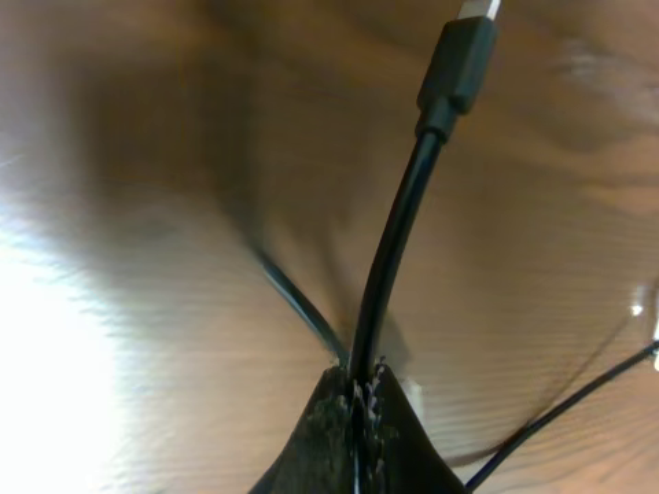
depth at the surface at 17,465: 4.7 inches
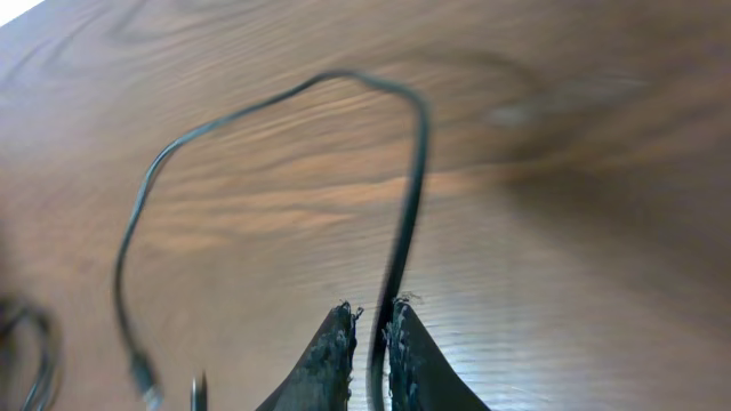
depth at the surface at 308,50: 11.5 inches
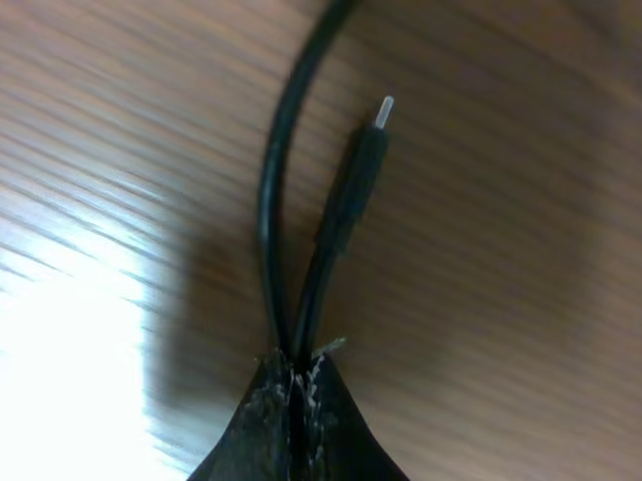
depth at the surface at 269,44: 3.5 inches
